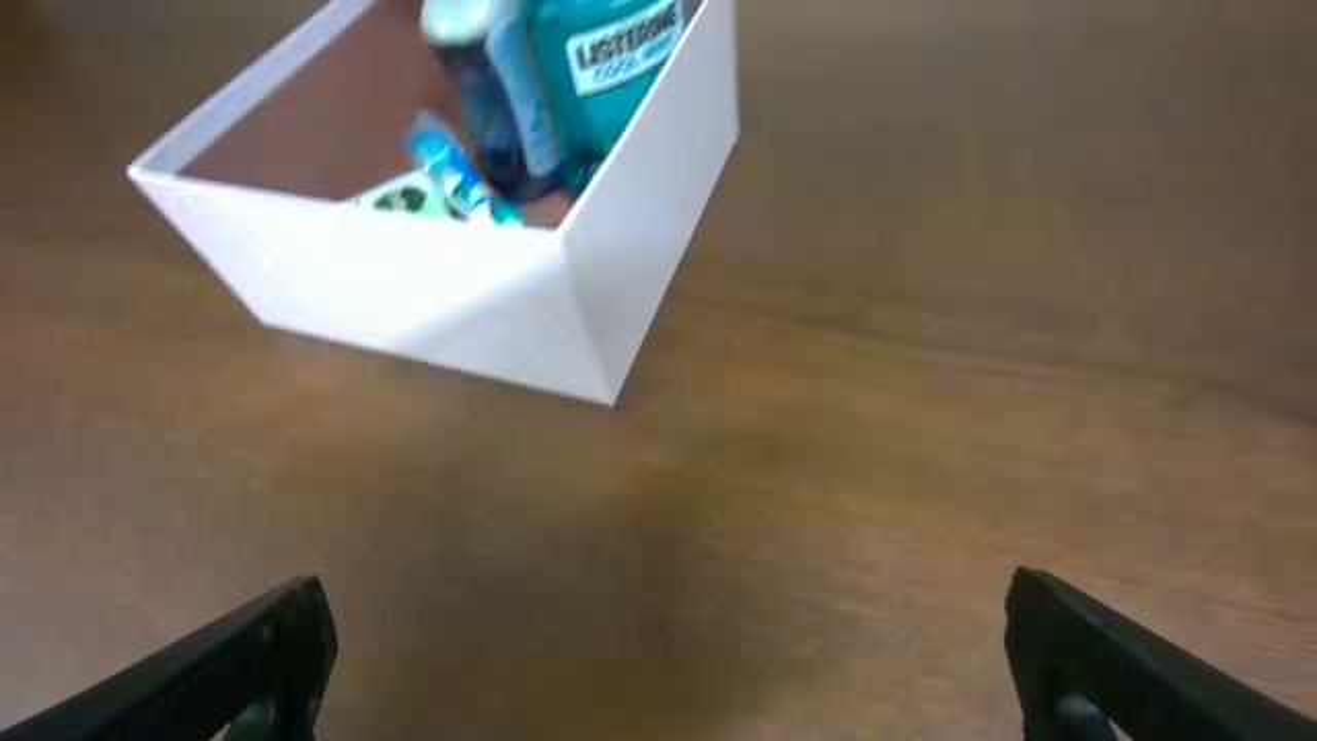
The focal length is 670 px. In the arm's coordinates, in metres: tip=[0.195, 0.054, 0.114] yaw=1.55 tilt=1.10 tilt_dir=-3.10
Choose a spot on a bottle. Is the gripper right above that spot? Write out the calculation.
Bottle: pixel (474, 29)
Where the gripper would land: below the image
Gap right in the image ≈ -0.082 m
Gap up in the image ≈ 0.261 m
Image right, in the arm's axes = (cos(yaw), sin(yaw)) = (cos(1.55), sin(1.55)) = (0.021, 1.000)
Image up, in the arm's axes = (-sin(yaw), cos(yaw)) = (-1.000, 0.021)
Move = gap right × image right + gap up × image up = -0.082 × (0.021, 1.000) + 0.261 × (-1.000, 0.021) = (-0.263, -0.077) m
New position = tip + move = (0.195, 0.054) + (-0.263, -0.077) = (-0.068, -0.023) m
Length of the move = √((-0.263)² + (-0.077)²) = 0.274 m
Lined up (within 0.02 m)? 0.274 ≥ 0.02, so no
